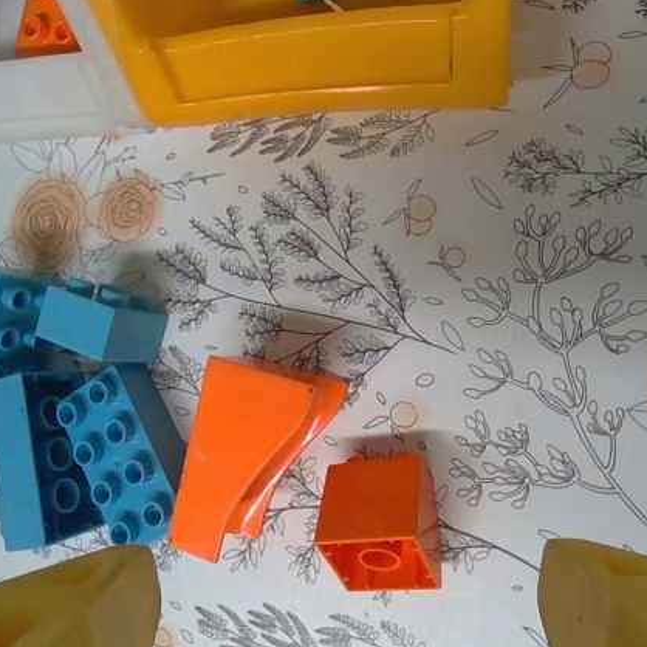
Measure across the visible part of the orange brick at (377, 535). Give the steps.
Real size ~ 4.4 cm
Opposite edges: (377, 454), (377, 590)
Size in pixels = 590 - 454 = 136 px
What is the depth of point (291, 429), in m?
0.183
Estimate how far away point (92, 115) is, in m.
0.209
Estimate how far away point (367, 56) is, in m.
0.172
